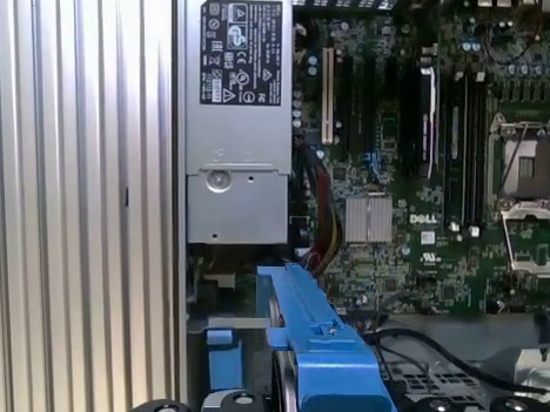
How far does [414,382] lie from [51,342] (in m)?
0.366

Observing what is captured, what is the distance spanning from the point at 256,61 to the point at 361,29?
19.4 centimetres

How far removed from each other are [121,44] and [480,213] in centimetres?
38.7

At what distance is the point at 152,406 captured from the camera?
10.6cm

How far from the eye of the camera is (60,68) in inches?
18.24

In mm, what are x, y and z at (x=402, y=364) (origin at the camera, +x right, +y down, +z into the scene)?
(127, 158, 456)

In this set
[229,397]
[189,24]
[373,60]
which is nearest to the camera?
[229,397]

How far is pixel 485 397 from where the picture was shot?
396 millimetres

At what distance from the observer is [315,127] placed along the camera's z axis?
17.45 inches

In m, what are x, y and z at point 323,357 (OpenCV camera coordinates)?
(0.012, 0.038, 0.114)

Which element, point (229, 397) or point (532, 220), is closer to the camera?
point (229, 397)

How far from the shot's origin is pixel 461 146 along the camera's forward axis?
1.466 feet

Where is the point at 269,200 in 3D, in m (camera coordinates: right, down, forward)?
(-0.003, -0.003, 0.297)

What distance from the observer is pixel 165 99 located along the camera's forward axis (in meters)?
0.470

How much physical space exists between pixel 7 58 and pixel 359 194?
1.216ft

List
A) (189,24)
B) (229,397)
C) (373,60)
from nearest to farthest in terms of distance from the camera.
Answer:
1. (229,397)
2. (189,24)
3. (373,60)

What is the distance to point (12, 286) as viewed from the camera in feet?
1.522

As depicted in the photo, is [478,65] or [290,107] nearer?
[290,107]

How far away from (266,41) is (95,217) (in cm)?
27.0

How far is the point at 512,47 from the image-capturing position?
45.0cm

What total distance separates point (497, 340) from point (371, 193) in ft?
0.660

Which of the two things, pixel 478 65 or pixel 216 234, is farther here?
pixel 478 65

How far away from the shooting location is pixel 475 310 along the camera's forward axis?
17.90 inches
